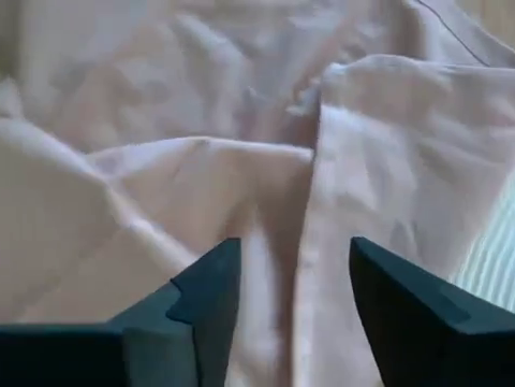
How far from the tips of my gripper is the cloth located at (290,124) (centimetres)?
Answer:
11.0 centimetres.
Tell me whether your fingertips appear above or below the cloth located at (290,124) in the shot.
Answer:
Below.
